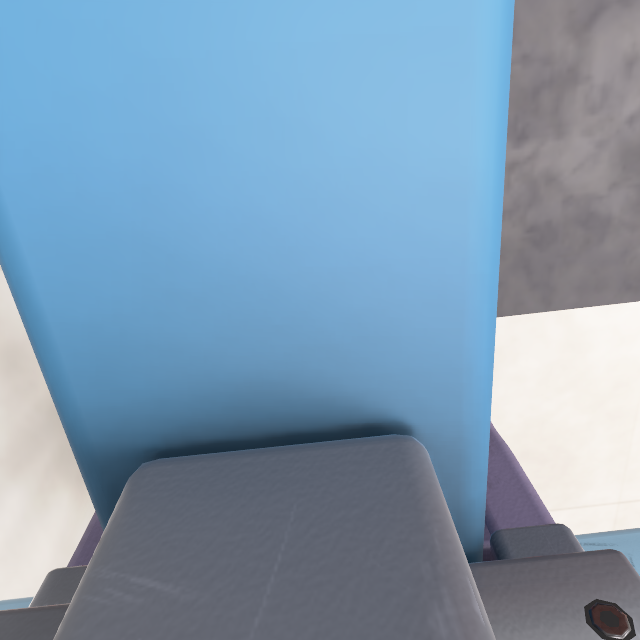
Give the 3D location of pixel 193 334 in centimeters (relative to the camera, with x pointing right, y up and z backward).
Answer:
(-1.2, -0.1, -4.7)

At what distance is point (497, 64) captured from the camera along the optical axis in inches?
1.53

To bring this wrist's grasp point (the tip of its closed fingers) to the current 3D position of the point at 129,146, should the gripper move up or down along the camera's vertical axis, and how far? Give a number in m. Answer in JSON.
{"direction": "up", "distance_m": 0.019}

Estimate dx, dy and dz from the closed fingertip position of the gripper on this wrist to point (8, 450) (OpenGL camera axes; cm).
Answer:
(-62.6, -25.9, -79.4)

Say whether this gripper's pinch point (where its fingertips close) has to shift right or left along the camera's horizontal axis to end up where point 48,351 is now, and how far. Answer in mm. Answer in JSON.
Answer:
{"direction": "left", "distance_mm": 23}

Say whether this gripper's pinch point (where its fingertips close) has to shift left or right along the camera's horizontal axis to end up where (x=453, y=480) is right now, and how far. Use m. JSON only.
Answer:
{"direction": "right", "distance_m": 0.020}

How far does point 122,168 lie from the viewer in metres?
0.040

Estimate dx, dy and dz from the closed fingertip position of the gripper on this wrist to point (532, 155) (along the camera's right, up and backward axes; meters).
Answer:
(0.186, 0.145, -0.239)

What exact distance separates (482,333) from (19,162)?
0.148 ft

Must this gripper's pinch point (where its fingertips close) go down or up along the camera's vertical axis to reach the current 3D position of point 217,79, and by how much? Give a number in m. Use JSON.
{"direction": "up", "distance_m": 0.024}

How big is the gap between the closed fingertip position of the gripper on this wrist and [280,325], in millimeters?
122

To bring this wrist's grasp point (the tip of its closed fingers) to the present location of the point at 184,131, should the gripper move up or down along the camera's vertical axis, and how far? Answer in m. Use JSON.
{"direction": "up", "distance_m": 0.020}

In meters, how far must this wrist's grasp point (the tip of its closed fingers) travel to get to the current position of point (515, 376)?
1.411

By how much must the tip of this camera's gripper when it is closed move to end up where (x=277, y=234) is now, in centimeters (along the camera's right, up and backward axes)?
(0.0, 1.2, 12.5)

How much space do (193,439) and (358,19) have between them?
43mm

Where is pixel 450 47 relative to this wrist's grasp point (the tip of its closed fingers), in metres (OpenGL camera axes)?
(0.015, 0.026, 0.131)

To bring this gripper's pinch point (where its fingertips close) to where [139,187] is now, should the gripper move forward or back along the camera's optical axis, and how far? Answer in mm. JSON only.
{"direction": "back", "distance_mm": 127}

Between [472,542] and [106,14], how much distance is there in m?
0.067

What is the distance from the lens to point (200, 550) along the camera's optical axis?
0.127 feet

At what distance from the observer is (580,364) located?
1.431 metres
